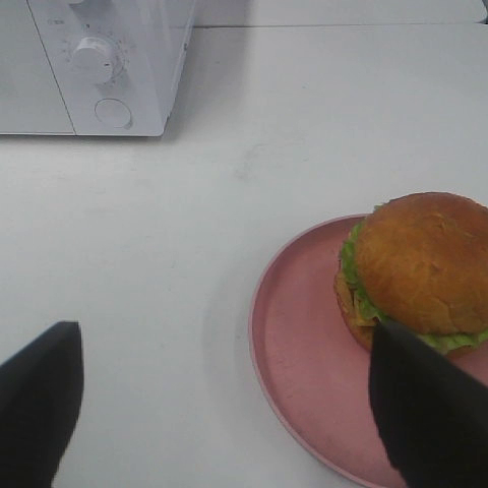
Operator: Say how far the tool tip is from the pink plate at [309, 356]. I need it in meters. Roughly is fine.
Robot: 0.27 m
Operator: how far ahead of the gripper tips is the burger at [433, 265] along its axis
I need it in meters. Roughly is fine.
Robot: 0.17 m
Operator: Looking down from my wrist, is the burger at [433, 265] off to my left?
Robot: No
